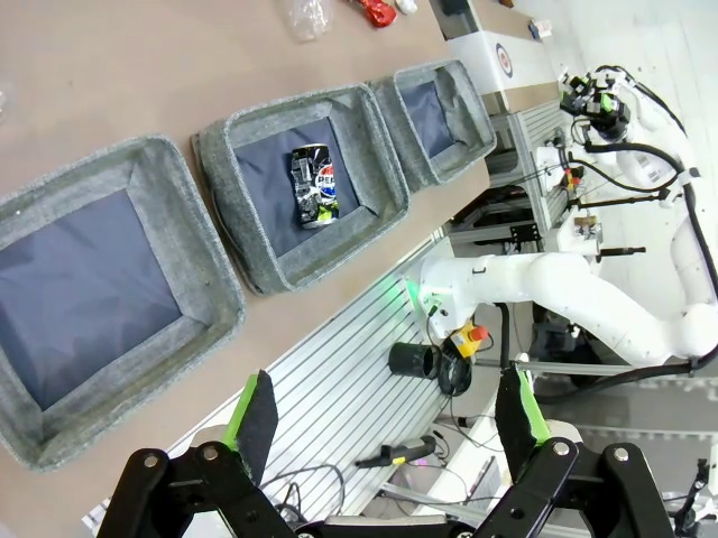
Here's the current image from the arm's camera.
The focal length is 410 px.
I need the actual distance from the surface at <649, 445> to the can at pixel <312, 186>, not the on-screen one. ~122.0 inches
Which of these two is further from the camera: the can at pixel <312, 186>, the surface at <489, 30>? the surface at <489, 30>
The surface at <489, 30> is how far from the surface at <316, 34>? ~55.6 inches
